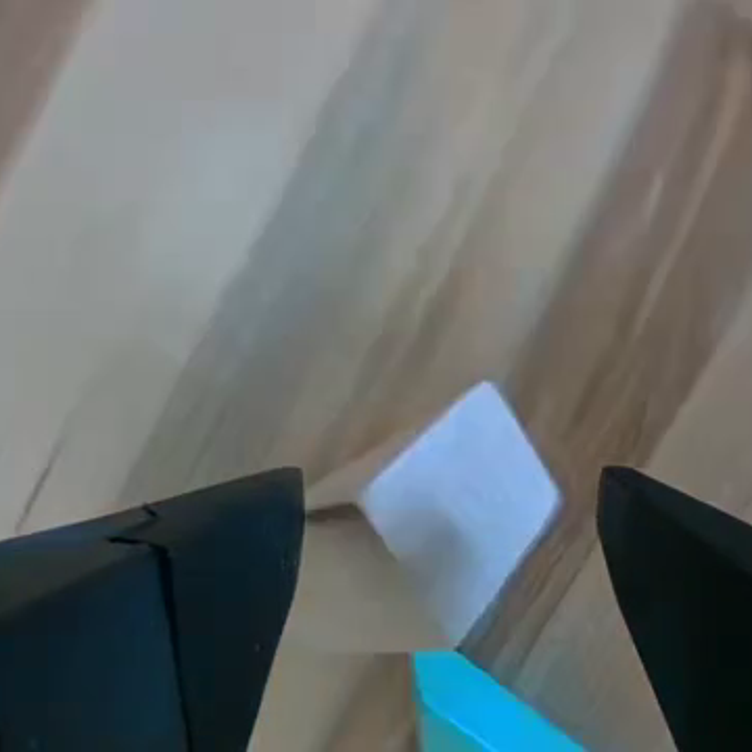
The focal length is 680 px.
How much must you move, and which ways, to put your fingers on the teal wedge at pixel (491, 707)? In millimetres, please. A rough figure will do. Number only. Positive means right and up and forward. +9, -43, +0
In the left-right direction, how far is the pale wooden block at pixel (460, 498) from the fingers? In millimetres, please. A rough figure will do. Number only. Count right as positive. +2
